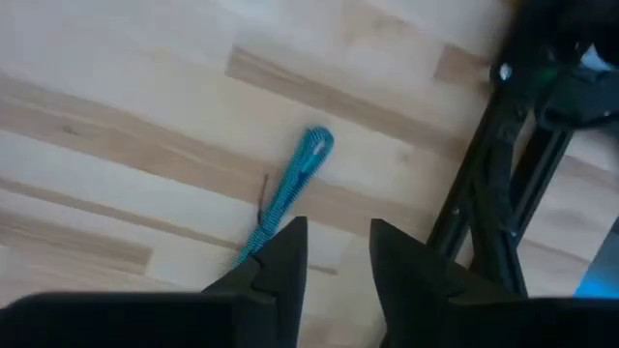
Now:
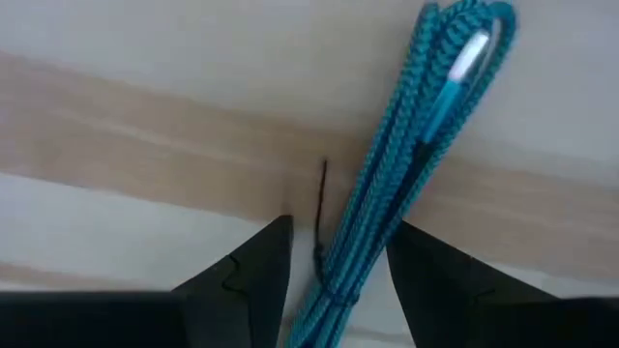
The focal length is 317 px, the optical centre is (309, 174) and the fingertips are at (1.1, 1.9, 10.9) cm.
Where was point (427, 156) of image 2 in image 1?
[303, 177]
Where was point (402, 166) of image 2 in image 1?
[295, 180]
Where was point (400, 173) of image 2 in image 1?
[294, 182]
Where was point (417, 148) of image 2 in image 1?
[300, 174]
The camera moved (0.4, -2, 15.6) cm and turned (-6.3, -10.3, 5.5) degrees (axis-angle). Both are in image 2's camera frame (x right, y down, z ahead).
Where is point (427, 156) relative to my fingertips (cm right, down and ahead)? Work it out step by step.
Match in image 1: (303, 177)
Lens distortion: small
With the camera's turn undone = (303, 177) rotated by (6.3, 10.3, -5.5) degrees = (359, 140)
Disparity in x = 359 - 427 = -68 px
Pixels from centre = 359 - 309 = 50 px
Depth = (focal length * move right - pixels from centre * move ahead) / disparity = (317 * 0.4 - 50 * 15.6) / (-68) = (126.8 - 780) / (-68) = -653.2 / (-68) = 9.6 cm
Right of the camera = (x - centre x) * depth / focal length = (427 - 309) * 9.6 / 317 = 3.6 cm
Down from the camera = (y - centre y) * depth / focal length = (156 - 174) * 9.6 / 317 = -0.5 cm
From the fingertips = (right, down, depth) - fingertips = (3.6, -0.5, 9.6) - (1.1, 1.9, 10.9) = (2.5, -2.4, -1.3) cm
Would closing now pinch that exact spot? no
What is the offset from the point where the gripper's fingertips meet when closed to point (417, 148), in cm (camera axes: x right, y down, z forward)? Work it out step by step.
Match in image 1: (300, 174)
Lens distortion: small
With the camera's turn undone = (300, 174) rotated by (6.3, 10.3, -5.5) degrees = (356, 137)
Disparity in x = 356 - 417 = -61 px
Pixels from centre = 356 - 309 = 47 px
Depth = (focal length * move right - pixels from centre * move ahead) / disparity = (317 * 0.4 - 47 * 15.6) / (-61) = (126.8 - 733.2) / (-61) = -606.4 / (-61) = 9.9 cm
Right of the camera = (x - centre x) * depth / focal length = (417 - 309) * 9.9 / 317 = 3.4 cm
Down from the camera = (y - centre y) * depth / focal length = (148 - 174) * 9.9 / 317 = -0.8 cm
From the fingertips = (right, down, depth) - fingertips = (3.4, -0.8, 9.9) - (1.1, 1.9, 10.9) = (2.3, -2.7, -1.0) cm
Would closing now pinch that exact spot? no
